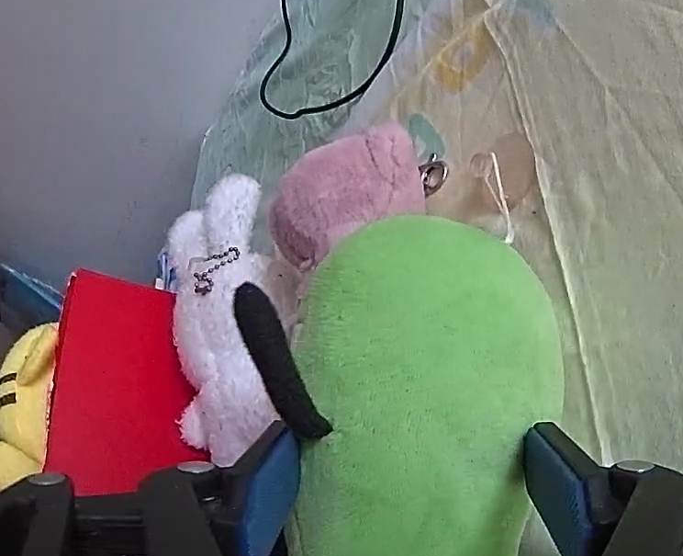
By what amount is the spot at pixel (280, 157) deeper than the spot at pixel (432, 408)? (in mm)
374
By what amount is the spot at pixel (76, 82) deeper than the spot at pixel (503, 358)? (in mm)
617
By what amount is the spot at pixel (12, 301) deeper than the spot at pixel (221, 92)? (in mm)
363
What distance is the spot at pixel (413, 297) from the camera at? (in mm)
143
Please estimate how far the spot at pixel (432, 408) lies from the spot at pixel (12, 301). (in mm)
1177
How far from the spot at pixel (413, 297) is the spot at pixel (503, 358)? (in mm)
23
